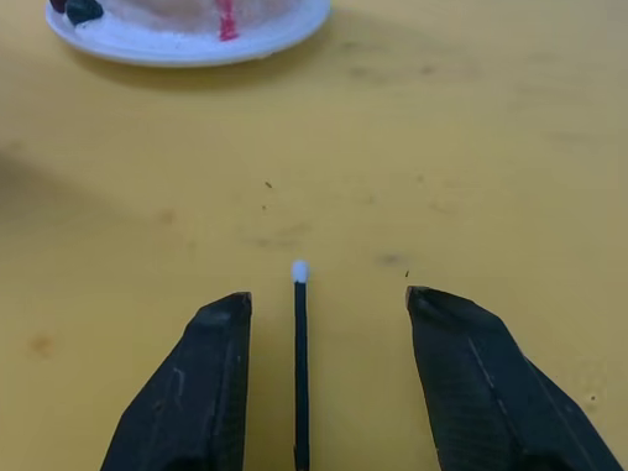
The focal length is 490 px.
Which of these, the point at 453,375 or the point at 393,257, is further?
the point at 393,257

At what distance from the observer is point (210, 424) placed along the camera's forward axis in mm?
61

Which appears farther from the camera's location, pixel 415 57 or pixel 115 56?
pixel 415 57

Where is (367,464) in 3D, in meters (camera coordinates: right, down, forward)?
(0.010, 0.044, 0.090)

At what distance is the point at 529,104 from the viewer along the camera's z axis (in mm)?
193

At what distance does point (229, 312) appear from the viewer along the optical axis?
0.086 meters

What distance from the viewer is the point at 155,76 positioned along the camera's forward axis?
0.624 ft

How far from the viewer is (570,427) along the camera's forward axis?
6.2cm

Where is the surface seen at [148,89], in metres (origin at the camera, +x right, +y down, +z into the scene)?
(-0.063, -0.056, 0.183)

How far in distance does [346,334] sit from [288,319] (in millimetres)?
14

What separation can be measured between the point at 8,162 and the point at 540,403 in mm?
157

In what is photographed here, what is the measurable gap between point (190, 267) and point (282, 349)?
3.4 cm

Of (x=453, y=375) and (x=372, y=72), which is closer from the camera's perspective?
(x=453, y=375)

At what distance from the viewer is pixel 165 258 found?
124 mm

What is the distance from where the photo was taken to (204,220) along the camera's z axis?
0.135m

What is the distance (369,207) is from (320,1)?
0.112m

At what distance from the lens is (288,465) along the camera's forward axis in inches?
3.52
